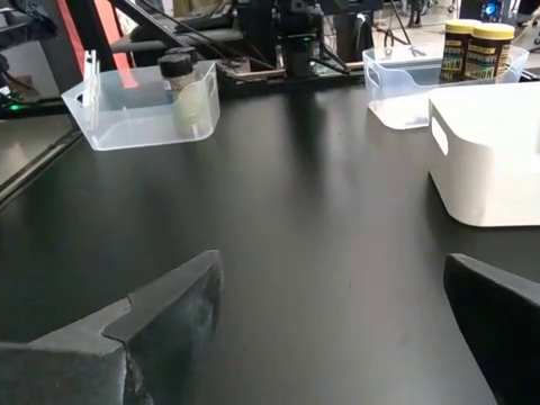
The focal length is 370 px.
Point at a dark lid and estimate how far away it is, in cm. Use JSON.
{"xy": [176, 63], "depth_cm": 48.7}
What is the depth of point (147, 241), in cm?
33.7
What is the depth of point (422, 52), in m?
0.602
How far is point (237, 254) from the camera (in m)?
0.311
